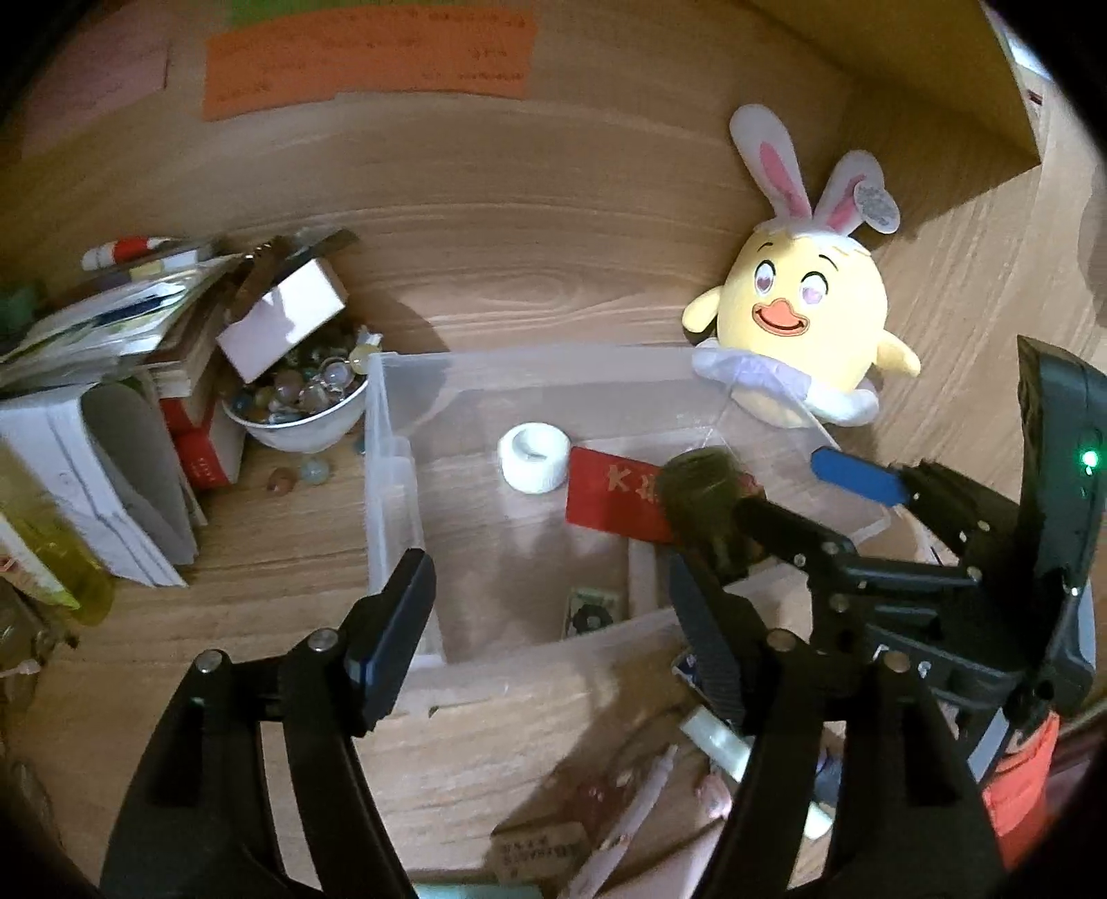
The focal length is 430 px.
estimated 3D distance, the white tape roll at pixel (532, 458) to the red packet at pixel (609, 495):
4.8 cm.
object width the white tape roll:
4.1 cm.
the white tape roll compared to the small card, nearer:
The small card.
